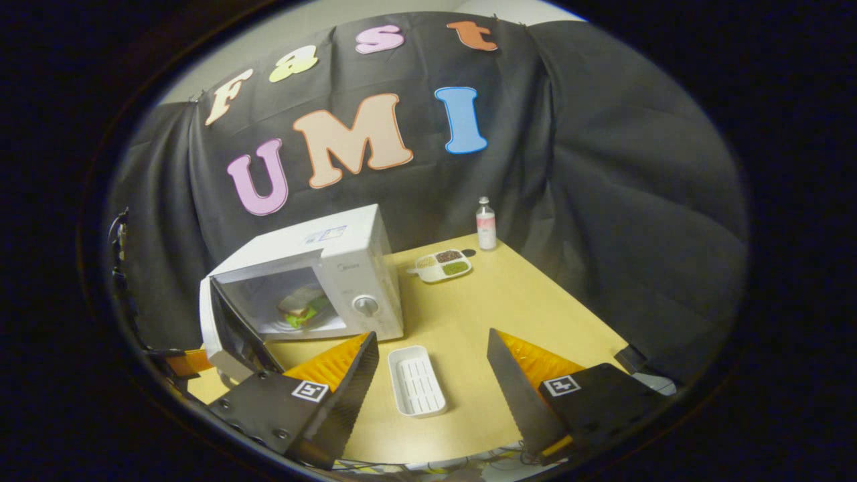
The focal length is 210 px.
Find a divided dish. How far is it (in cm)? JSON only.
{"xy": [442, 265], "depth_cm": 62.6}
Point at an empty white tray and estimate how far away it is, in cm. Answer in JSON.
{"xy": [416, 380], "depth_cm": 29.4}
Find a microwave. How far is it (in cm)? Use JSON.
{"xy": [335, 261], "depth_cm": 30.6}
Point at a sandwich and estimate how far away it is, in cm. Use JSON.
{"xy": [301, 307], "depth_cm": 41.7}
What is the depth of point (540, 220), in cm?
80.0
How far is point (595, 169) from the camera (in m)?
0.524
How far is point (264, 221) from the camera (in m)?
0.591
